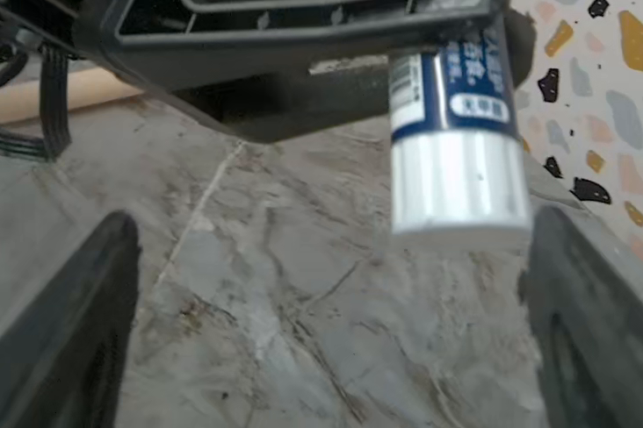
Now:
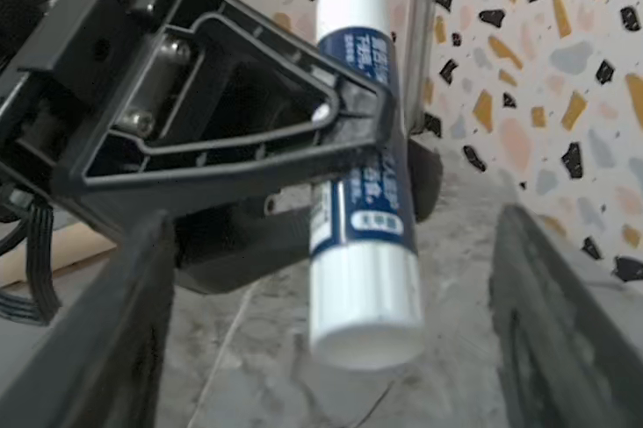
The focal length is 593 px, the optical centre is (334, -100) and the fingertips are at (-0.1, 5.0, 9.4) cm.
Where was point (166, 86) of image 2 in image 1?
out of view
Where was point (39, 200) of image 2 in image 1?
[53, 46]
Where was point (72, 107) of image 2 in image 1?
out of view
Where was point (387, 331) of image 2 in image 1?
[490, 232]
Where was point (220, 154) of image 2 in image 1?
[286, 16]
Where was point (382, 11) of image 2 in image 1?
out of view
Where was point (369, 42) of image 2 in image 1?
out of view
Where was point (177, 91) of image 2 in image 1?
out of view
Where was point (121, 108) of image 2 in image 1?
out of view
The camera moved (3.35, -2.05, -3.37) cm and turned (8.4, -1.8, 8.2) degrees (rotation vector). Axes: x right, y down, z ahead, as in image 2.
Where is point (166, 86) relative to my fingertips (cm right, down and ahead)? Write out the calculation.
Match in image 1: out of view, so can't triangulate
Depth by eye ≈ 17.3 cm
Right of the camera ≈ -4.9 cm
Down from the camera ≈ 5.1 cm
From the fingertips = (right, down, depth) - fingertips = (-4.9, 5.1, 17.3) - (-0.1, 5.0, 9.4) = (-4.8, 0.1, 7.9) cm
Between the fingers? no
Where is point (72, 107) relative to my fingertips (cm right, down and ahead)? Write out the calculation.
Match in image 1: out of view, so can't triangulate
Depth by eye ≈ 16.8 cm
Right of the camera ≈ -7.4 cm
Down from the camera ≈ 5.5 cm
From the fingertips = (right, down, depth) - fingertips = (-7.4, 5.5, 16.8) - (-0.1, 5.0, 9.4) = (-7.3, 0.5, 7.4) cm
Between the fingers? no
